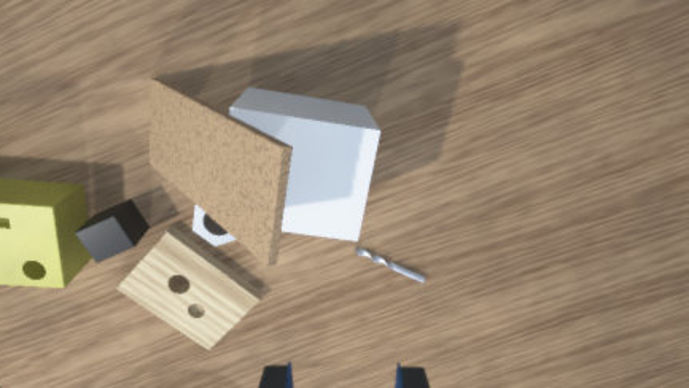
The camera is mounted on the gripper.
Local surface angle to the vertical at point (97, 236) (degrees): 90°
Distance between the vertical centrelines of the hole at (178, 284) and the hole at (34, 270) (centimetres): 8.4 cm
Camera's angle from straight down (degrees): 21°
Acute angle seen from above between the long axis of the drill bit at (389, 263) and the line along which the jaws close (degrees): 27°
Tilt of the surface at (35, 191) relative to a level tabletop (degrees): 90°
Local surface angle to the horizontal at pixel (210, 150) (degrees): 53°
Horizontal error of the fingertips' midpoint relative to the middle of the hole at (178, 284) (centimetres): 14.5 cm
